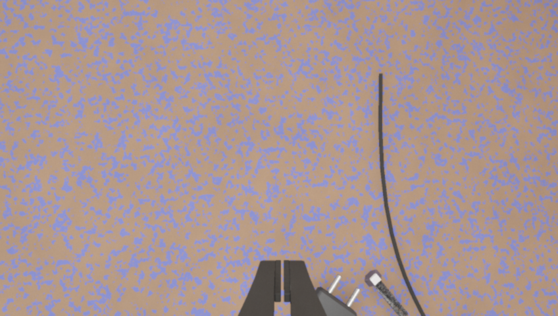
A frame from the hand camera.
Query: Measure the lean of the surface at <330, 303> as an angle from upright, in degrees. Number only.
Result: 90
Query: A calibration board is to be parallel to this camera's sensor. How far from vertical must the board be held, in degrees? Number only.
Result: 81
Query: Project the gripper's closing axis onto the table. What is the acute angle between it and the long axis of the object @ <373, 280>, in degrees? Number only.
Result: 50
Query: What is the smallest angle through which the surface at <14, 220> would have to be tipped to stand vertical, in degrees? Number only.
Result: 90
